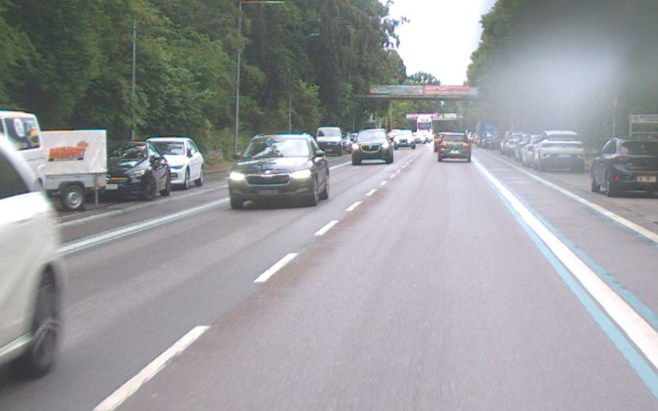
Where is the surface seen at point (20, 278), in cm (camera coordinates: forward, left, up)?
(773, 177, -39)

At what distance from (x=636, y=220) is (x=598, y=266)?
8409 mm

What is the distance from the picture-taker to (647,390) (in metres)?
7.64

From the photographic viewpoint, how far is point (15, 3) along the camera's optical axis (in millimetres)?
37975

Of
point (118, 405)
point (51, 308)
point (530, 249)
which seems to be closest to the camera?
point (118, 405)

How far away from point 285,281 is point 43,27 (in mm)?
26871

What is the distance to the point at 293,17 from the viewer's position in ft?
245

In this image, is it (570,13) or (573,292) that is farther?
(570,13)

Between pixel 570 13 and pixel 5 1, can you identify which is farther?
pixel 570 13

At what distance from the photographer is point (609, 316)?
10823 millimetres

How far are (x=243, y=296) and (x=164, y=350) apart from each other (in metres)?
2.89

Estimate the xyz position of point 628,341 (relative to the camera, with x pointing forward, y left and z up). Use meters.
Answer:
(9.59, -2.26, -0.98)

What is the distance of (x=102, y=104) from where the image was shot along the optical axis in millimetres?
46135

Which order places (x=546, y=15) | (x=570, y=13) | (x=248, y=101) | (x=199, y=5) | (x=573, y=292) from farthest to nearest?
(x=248, y=101), (x=199, y=5), (x=546, y=15), (x=570, y=13), (x=573, y=292)

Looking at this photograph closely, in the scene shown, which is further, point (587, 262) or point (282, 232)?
point (282, 232)

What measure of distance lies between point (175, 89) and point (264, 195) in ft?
75.3

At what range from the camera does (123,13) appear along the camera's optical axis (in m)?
43.3

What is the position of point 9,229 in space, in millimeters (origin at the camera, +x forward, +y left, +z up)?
(7605, 1807, -122)

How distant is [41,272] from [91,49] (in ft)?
105

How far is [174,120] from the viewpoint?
53337 mm

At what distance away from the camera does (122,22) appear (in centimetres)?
4700

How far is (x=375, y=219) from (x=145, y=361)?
45.7 feet

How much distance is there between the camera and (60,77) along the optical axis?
3896 cm
